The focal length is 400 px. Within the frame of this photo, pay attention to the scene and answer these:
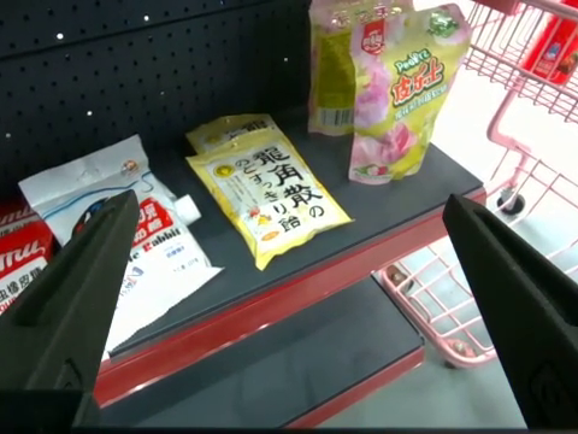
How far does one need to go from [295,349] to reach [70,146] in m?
0.548

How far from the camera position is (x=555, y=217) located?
3.992 feet

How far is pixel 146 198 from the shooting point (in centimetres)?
43.5

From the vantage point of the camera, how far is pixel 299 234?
456mm

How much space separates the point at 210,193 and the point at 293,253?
13.8cm

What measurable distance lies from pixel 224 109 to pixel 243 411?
0.529m

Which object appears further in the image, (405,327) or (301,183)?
(405,327)

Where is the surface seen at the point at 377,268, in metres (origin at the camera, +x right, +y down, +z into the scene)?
(0.110, 0.065, 0.503)

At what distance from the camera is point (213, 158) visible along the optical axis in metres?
0.518

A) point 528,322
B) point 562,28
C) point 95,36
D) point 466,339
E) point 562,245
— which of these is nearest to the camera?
point 528,322

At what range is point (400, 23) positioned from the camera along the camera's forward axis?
45.7cm

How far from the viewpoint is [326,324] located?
82.9 centimetres

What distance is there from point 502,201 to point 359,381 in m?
0.707

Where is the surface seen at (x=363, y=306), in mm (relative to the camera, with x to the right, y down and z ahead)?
(159, 196, 863)

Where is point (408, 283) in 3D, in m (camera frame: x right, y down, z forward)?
(0.278, 0.158, 0.938)

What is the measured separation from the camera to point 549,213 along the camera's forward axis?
1.225 meters

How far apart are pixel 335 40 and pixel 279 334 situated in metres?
0.558

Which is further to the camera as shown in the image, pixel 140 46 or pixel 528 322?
pixel 140 46

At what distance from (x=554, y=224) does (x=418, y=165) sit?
880mm

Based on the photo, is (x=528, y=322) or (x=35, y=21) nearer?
(x=528, y=322)

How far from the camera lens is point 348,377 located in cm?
76.2

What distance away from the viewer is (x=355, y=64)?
43.3cm

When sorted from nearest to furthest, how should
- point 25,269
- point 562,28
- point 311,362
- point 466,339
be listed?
point 25,269 → point 562,28 → point 311,362 → point 466,339
